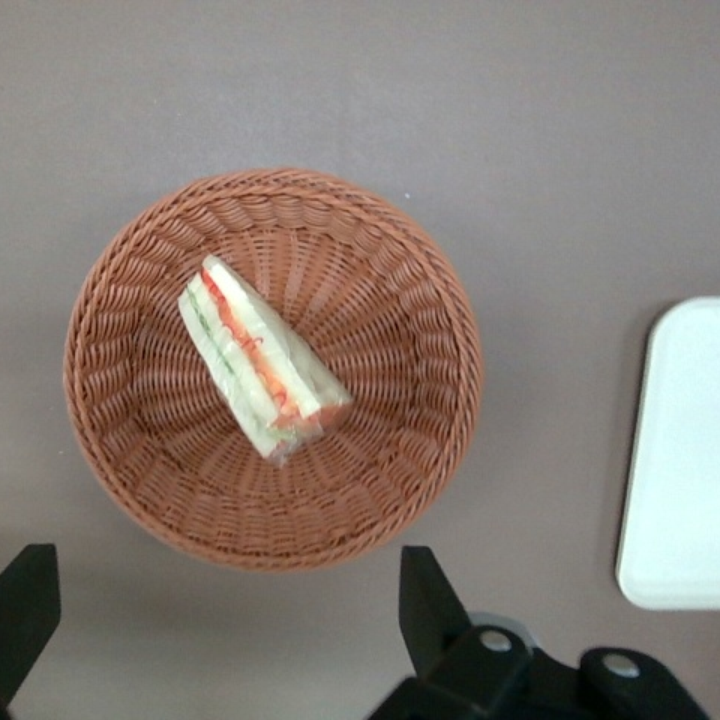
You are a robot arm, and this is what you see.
**Question:** In terms of the image's left and right, which way does the sandwich go to reach the basket located at (116, 377)?
A: right B: left
**Answer:** B: left

**Question:** Would you say the basket located at (116, 377) is wider than 60 centimeters?
A: No B: Yes
**Answer:** A: No

